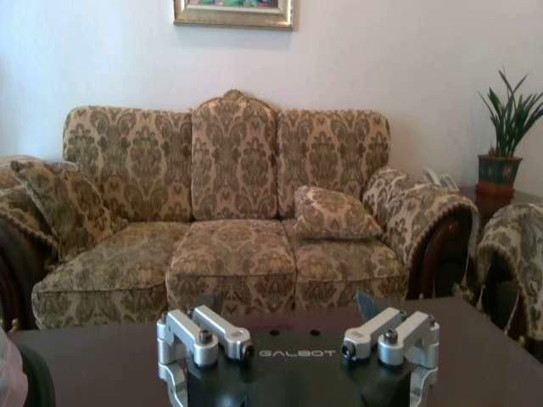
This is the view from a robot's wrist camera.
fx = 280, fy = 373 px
What margin of depth does point column 204, row 56 have over point column 69, row 275 in feet?

2.5

closer one? point column 334, row 83 / point column 48, row 309

point column 48, row 309

I want to know how far point column 521, row 135 is from the camera. Answer in feet.

6.3

I'd like the distance from the camera to point column 216, row 180. Answer in feet.

5.6

what depth is point column 517, row 25 at
Answer in feet.

6.8

Please compute the straight-line distance between point column 216, row 180 and point column 69, row 275. Answer in feet.

2.7

Point column 334, row 83 is how far from point column 517, row 25 in feet?

4.8

Compute the norm of the vector from point column 521, row 135 to point column 204, row 56. Answer in feet.

7.4

